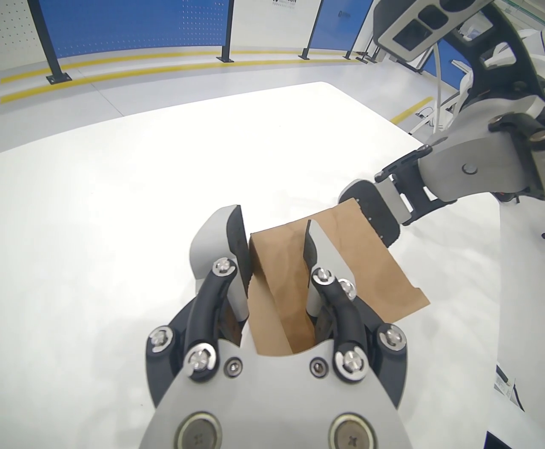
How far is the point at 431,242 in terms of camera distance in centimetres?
31.2

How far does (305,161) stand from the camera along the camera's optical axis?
0.350 meters

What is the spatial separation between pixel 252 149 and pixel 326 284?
0.294 m

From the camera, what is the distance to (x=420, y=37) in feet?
0.355

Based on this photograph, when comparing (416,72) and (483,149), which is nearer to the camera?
(483,149)

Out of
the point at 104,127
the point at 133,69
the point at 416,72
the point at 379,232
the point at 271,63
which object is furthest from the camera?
the point at 416,72

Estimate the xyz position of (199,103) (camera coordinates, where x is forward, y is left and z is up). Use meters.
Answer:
(0.368, 0.145, 0.225)

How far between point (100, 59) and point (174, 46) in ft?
2.041

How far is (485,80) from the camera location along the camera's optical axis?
128 millimetres

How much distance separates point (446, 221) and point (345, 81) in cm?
326.3

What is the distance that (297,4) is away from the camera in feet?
7.222

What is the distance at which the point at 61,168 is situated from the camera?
0.726ft

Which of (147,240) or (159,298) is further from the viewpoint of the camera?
(147,240)

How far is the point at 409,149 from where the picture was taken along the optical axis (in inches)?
19.29

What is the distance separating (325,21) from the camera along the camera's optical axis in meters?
2.694

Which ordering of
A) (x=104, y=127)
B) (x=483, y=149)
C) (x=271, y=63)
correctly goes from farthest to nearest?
(x=271, y=63) > (x=104, y=127) > (x=483, y=149)

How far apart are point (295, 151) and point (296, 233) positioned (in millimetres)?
268

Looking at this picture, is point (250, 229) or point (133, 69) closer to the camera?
point (250, 229)

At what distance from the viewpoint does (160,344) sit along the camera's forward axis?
0.069m

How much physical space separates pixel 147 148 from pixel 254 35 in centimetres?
277.1

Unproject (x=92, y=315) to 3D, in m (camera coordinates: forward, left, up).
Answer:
(0.155, 0.149, -0.073)

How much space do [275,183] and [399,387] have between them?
26.6 cm

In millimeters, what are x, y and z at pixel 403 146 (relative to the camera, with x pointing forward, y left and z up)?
(493, -309, 194)
